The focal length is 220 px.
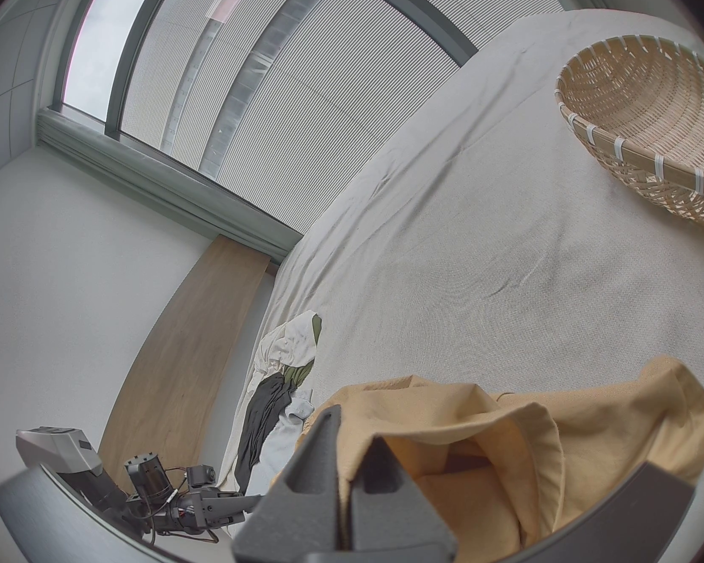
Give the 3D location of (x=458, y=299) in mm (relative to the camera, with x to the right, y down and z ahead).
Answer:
(129, 20, 251)

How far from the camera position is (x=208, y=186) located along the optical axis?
3.575 ft

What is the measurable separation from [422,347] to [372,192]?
0.56 metres

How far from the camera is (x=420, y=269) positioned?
1.091 feet

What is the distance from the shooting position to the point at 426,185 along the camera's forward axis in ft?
1.40

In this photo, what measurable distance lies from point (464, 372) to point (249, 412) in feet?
1.85

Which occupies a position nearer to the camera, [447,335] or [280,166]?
[447,335]

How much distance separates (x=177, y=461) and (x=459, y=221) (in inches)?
44.68

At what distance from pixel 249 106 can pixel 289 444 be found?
142.8cm

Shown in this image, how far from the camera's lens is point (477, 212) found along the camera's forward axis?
11.24 inches

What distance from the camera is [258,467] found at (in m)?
0.36

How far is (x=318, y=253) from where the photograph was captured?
33.29 inches

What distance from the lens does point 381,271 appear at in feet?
1.37

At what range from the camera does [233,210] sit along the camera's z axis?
116.7 cm

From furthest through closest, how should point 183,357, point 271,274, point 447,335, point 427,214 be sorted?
point 271,274, point 183,357, point 427,214, point 447,335

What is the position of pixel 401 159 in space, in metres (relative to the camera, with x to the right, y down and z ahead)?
(0.156, -0.379, 0.630)

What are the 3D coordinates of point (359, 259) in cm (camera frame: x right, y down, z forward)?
(1.7, -5.2, 51.8)

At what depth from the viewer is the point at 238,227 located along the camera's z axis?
1.25 m

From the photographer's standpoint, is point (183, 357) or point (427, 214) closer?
point (427, 214)

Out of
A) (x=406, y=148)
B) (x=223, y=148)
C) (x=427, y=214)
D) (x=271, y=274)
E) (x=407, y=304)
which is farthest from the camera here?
(x=271, y=274)

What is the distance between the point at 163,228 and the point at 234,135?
28.99 inches

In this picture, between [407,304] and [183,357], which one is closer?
[407,304]

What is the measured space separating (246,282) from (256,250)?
0.956 feet
